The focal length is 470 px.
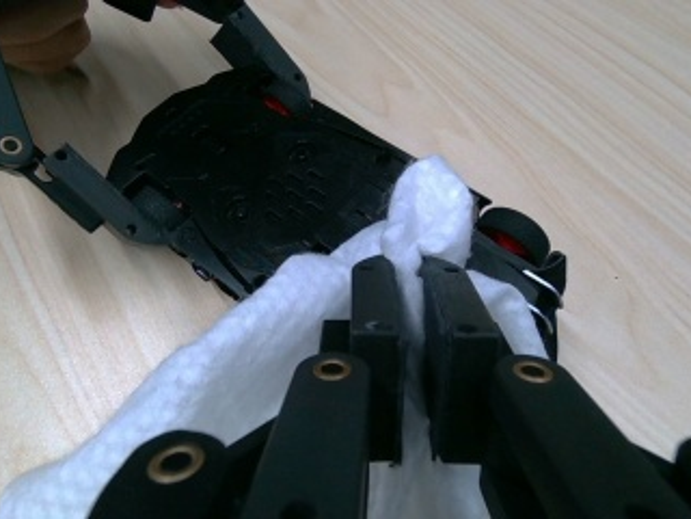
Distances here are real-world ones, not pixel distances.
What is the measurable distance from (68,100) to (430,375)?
0.211m

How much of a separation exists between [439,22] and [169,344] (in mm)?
210

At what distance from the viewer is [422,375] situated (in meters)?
0.085

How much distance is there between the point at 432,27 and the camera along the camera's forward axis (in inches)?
9.66

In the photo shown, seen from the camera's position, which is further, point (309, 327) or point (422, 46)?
point (422, 46)

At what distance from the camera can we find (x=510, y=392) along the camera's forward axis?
62mm

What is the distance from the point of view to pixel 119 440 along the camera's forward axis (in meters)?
0.087

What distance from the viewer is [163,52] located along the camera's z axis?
0.231 meters

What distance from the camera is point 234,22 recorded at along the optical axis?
0.531 ft

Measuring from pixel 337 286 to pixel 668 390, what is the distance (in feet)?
0.388

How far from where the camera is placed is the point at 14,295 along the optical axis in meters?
0.159

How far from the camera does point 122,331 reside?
0.498 ft

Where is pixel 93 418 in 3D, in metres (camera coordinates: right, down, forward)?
(-0.073, 0.046, 0.137)

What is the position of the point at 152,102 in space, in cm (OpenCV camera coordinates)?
(-8.6, -7.0, 21.1)

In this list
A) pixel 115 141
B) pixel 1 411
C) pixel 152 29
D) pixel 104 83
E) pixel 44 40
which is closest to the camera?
pixel 1 411

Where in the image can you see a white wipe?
(258, 357)

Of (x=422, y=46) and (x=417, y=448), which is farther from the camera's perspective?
(x=422, y=46)

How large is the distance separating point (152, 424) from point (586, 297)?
140mm
